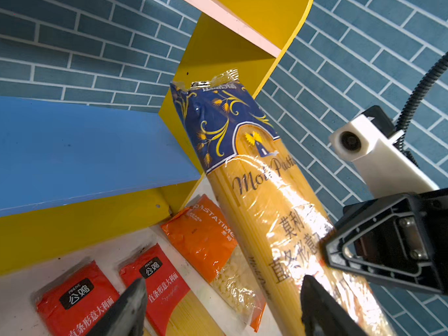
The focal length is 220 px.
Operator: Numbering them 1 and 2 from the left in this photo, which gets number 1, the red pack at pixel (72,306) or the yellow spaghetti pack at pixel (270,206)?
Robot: The red pack.
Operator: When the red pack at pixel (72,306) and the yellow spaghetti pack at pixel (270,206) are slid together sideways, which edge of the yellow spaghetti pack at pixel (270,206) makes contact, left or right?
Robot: Left.
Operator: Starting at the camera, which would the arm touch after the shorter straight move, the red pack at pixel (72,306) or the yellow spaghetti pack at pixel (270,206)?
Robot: The yellow spaghetti pack.
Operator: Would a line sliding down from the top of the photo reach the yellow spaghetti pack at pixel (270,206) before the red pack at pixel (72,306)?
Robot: Yes.
